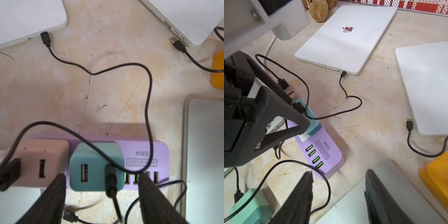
**Question:** How far is the purple power strip seen at (144, 151) beyond where the jaws currently end, along the gripper axis? (in cm) Roughly is fine. Digits only.
**Answer:** 4

**Question:** The gripper needs to line up with the pink charger seen at (41, 151); what side-to-side move does that take? (in cm) Roughly is fine. Digits only. Count right as positive.
**Answer:** -4

**Question:** Please report the distance between the fingertips and the teal charger seen at (78, 156). (in cm) Roughly is fine. Digits only.
**Answer:** 2

**Question:** The purple power strip seen at (144, 151) sits on which side of the fingers, left or right?
**Answer:** right

